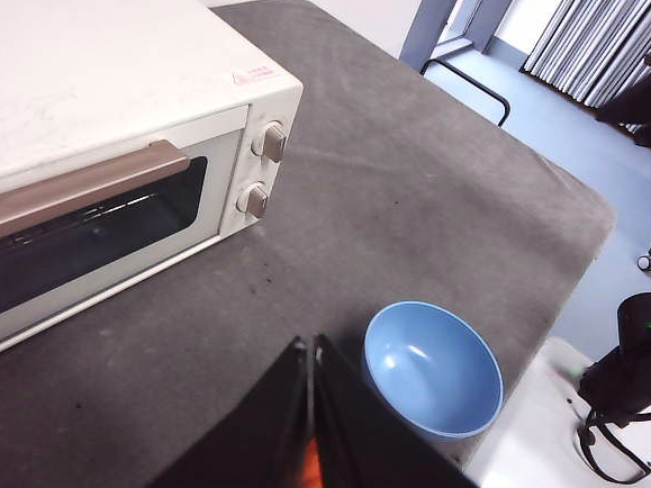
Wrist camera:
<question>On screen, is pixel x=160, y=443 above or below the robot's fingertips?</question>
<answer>Below</answer>
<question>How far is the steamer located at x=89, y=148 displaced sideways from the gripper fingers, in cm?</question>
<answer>Left by 13.9 cm</answer>
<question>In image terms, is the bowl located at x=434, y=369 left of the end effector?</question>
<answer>No</answer>
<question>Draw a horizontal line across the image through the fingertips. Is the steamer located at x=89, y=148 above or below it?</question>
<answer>Above</answer>
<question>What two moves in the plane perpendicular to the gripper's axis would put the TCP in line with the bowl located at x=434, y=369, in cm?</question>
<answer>Right by 12.6 cm, then down by 24.5 cm</answer>
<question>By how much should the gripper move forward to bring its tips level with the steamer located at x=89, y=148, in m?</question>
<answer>0.204 m</answer>
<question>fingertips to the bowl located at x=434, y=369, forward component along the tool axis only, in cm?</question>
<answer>32.3 cm</answer>
